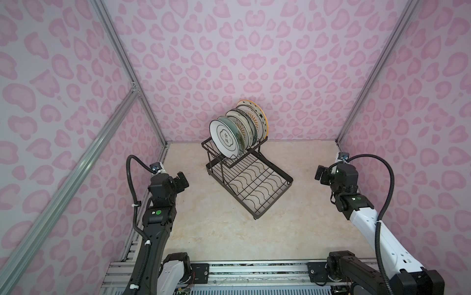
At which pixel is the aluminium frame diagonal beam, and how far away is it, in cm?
(59, 199), 53.7 cm
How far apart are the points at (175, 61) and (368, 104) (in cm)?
102.5
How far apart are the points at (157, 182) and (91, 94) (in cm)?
46.5
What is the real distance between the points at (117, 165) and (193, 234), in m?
0.471
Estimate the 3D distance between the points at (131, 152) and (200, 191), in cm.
40.2
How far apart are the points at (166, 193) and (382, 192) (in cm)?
98.6
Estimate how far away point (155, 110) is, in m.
1.072
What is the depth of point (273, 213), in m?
0.917
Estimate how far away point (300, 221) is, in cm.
89.1
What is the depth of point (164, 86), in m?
0.969
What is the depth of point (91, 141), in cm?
69.0
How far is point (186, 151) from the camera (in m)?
1.198
